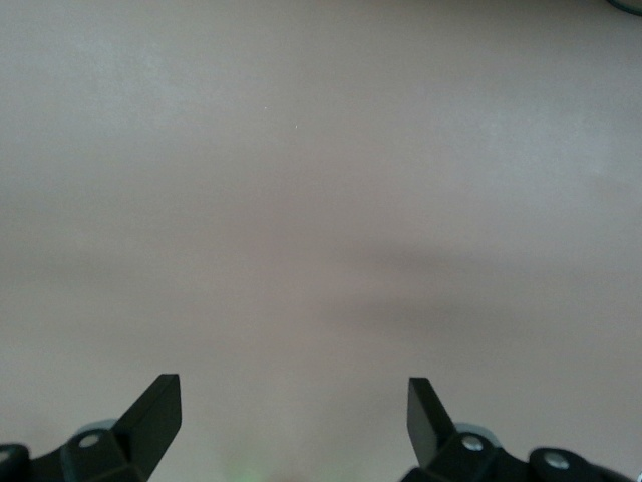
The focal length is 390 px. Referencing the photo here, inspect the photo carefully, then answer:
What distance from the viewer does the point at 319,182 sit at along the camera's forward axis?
569 mm

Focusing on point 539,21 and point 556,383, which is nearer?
point 539,21

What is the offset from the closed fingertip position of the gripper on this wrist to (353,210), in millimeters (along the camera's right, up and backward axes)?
(56, 108, -419)

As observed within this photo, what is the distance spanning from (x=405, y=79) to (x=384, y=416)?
0.546 metres

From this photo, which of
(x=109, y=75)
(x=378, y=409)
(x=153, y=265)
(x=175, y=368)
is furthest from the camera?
(x=378, y=409)

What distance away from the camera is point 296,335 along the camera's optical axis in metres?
0.624

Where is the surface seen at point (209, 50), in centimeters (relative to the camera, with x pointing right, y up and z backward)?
(-15.4, 25.8, -51.8)

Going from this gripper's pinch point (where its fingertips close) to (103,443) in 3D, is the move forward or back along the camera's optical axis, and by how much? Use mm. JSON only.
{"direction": "back", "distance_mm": 60}

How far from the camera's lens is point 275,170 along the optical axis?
1.839 feet

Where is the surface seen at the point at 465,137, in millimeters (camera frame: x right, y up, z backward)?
(210, 155, -570)

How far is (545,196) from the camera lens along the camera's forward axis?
0.601m

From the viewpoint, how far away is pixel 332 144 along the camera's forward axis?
1.830 ft

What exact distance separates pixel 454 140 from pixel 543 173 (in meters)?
0.152

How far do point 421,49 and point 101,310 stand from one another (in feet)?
1.994

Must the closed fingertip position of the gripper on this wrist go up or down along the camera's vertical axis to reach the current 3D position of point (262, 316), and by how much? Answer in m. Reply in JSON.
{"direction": "down", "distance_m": 0.057}

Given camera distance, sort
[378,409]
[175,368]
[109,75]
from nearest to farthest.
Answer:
[109,75] < [175,368] < [378,409]

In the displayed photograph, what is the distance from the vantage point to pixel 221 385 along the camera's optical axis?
63.5cm

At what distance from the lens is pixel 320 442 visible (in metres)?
0.675

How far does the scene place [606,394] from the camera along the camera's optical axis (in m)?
0.696

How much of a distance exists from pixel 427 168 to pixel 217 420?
1.751 feet

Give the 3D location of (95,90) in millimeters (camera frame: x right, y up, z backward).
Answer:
(-307, 205, -519)

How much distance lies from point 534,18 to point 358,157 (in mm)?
310

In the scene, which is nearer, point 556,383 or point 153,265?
point 153,265

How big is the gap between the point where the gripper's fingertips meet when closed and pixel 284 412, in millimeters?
545

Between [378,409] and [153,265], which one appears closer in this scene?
[153,265]

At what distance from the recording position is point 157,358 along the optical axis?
2.022 feet

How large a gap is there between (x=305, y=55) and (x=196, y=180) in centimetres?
23.1
